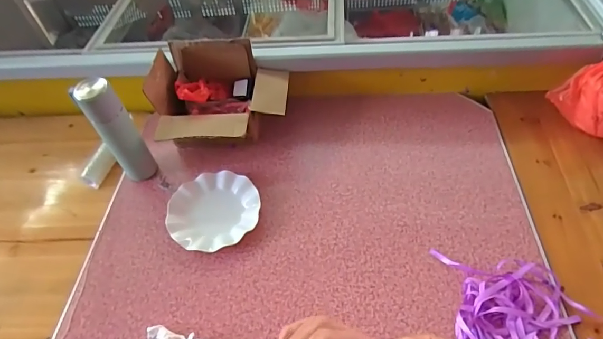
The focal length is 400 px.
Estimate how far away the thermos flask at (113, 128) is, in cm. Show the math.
Opposite edges: (82, 79), (152, 177)
Real size ≈ 23.8 cm
Size in pixels = sqrt((152 - 82)^2 + (177 - 79)^2) = 120 px
Depth = focal length * real size / size in pixels = 400 * 23.8 / 120 = 79.3 cm
